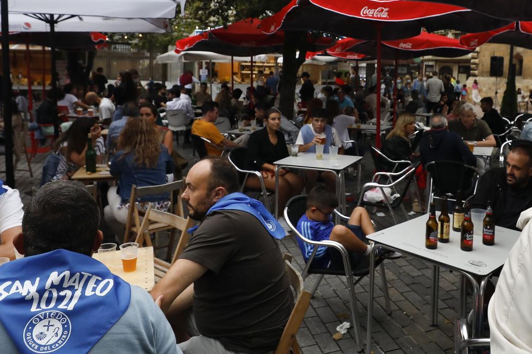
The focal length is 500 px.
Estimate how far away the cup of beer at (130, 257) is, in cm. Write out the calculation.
Opposite edges: (129, 242), (129, 272)
Actual size ≈ 19.5 cm
Apparent size = 272 - 242 = 30 px
Depth = focal length × actual size / apparent size = 500 × 19.5 / 30 = 325.0 cm
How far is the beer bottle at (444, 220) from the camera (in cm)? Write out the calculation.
Opposite edges: (444, 197), (444, 243)
Actual size ≈ 34.9 cm
Apparent size = 243 - 197 = 46 px
Depth = focal length × actual size / apparent size = 500 × 34.9 / 46 = 379.3 cm
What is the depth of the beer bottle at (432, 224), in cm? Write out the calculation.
Opposite edges: (432, 199), (432, 249)
Actual size ≈ 37.0 cm
Apparent size = 249 - 199 = 50 px
Depth = focal length × actual size / apparent size = 500 × 37.0 / 50 = 370.0 cm
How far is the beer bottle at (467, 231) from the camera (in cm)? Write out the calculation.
Opposite edges: (467, 206), (466, 251)
Actual size ≈ 32.5 cm
Apparent size = √((467 - 466)² + (251 - 206)²) = 45 px
Depth = focal length × actual size / apparent size = 500 × 32.5 / 45 = 361.1 cm
